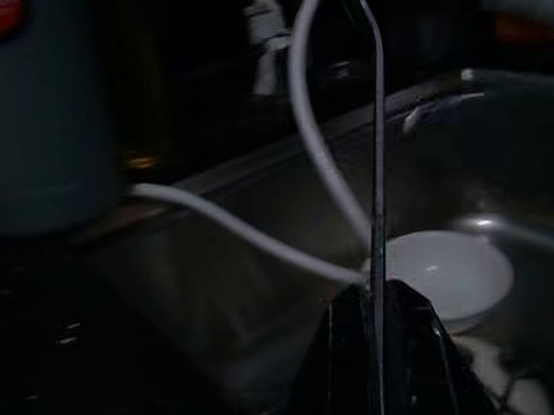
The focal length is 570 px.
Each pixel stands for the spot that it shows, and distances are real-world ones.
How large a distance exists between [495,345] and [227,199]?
0.284 m

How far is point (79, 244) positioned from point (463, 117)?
42.3 centimetres

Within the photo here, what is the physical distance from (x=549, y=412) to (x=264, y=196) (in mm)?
298

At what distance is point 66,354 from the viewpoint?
11.65 inches

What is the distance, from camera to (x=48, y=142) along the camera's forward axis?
1.281 ft

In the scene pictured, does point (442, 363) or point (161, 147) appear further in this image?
point (161, 147)

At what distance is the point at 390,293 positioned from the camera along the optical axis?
9.7 centimetres

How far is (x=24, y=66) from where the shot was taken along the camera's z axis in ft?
1.210

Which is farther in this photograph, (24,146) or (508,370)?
(508,370)

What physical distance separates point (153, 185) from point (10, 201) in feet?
0.335

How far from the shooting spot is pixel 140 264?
43.9 centimetres

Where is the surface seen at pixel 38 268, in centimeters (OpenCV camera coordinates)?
(-15.1, 3.9, 38.0)

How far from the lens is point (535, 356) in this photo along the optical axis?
0.499 metres

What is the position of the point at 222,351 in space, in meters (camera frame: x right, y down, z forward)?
(-0.046, 0.123, 0.499)

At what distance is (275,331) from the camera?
525 millimetres

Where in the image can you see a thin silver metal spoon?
[379, 107]

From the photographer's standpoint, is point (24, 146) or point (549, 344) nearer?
point (24, 146)

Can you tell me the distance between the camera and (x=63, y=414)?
0.842ft
